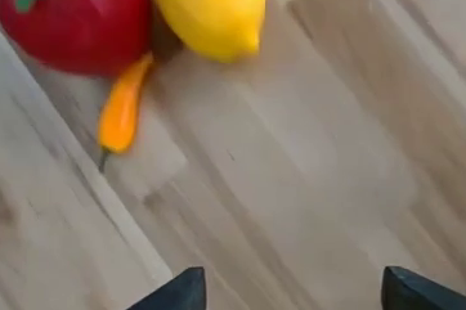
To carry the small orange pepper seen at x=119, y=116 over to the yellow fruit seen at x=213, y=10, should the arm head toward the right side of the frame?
Yes.

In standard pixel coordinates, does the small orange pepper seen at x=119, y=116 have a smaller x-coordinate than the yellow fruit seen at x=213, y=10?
Yes.

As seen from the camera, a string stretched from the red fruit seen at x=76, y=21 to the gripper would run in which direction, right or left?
Right.

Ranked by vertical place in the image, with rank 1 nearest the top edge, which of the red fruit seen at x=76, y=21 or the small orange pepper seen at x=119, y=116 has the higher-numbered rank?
The small orange pepper.

